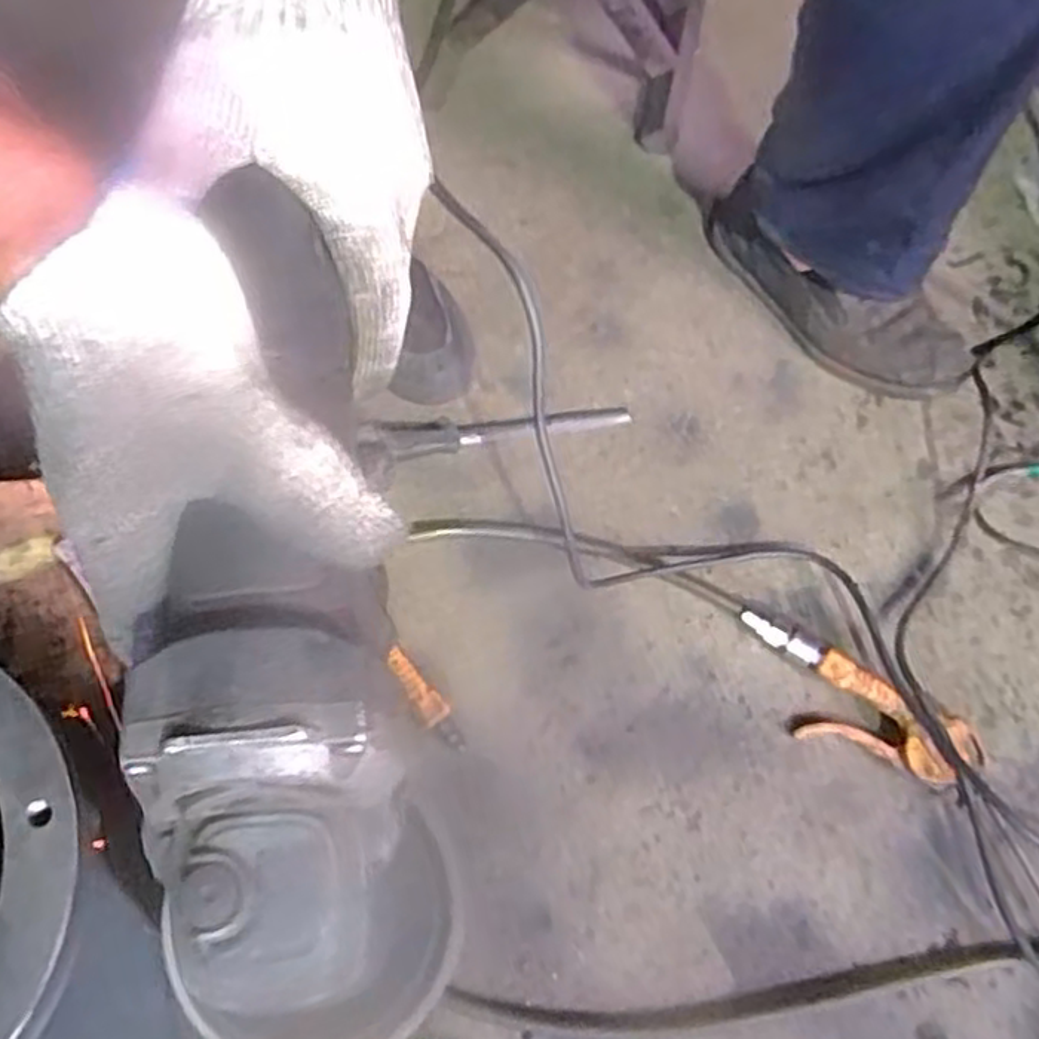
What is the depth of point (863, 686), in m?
0.694
